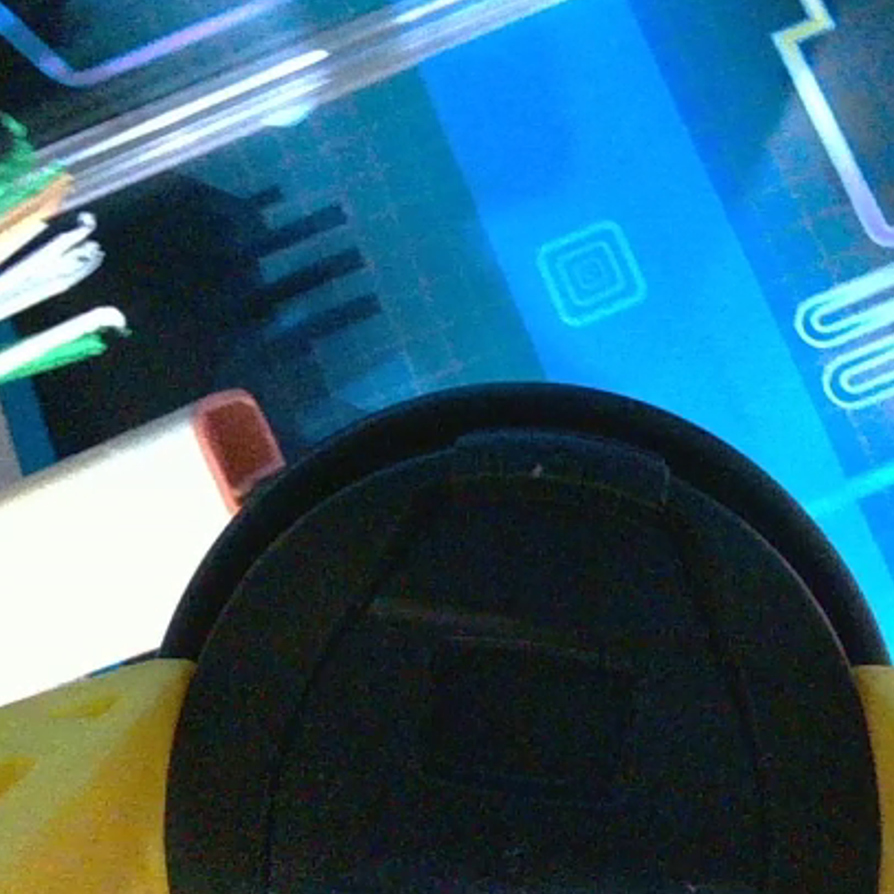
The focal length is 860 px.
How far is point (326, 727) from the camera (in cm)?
8.6
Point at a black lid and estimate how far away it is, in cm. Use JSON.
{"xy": [522, 674], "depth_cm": 8.6}
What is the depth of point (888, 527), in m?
0.67
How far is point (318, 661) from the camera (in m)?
0.09
